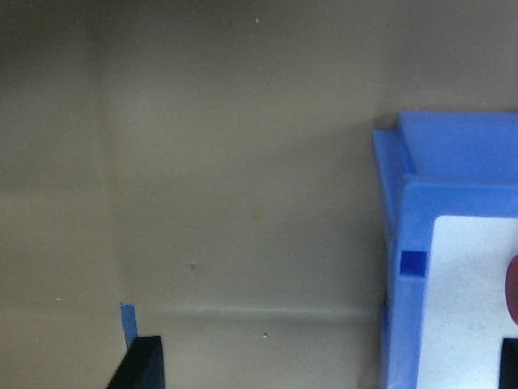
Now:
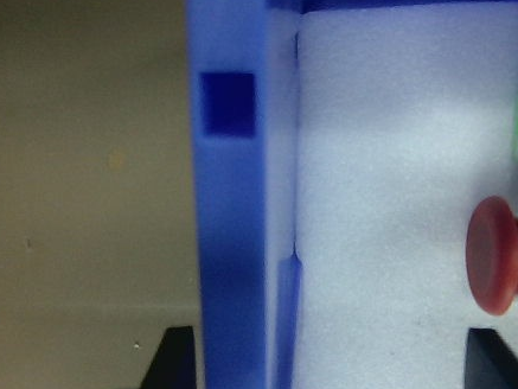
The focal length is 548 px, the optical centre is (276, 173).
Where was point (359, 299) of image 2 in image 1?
[429, 310]
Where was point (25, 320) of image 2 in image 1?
[186, 318]
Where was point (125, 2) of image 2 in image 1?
[273, 111]
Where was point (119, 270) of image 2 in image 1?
[256, 287]
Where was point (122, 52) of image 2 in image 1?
[269, 143]
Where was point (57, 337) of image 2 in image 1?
[208, 330]
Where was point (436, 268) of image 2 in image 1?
[485, 291]
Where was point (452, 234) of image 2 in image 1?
[498, 268]
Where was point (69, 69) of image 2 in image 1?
[230, 153]
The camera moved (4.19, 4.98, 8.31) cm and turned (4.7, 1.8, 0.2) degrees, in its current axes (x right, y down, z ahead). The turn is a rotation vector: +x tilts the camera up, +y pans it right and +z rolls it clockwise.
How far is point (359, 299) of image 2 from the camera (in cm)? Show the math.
Match in image 1: (429, 310)
Lens distortion: small
Without the rotation = (429, 310) rotated by (-4.7, -1.8, -0.2) degrees = (415, 357)
Disparity in y = 357 - 299 = 58 px
Pixels from centre = 357 - 173 = 184 px
Depth = (focal length × move down - pixels from centre × move ahead) / disparity = (548 × 4.98 - 184 × 8.31) / 58 = (2729.04 - 1529.04) / 58 = 1200 / 58 = 20.7 cm
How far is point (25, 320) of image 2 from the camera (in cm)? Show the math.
Match in image 1: (186, 318)
Lens distortion: small
Without the rotation = (186, 318) rotated by (-4.7, -1.8, -0.2) degrees = (166, 369)
Disparity in x = 166 - 25 = 141 px
Pixels from centre = 166 - 276 = -110 px
Depth = (focal length × move right - pixels from centre × move ahead) / disparity = (548 × 4.19 - (-110) × 8.31) / 141 = (2296.12 - (-914.1)) / 141 = 3210.22 / 141 = 22.8 cm
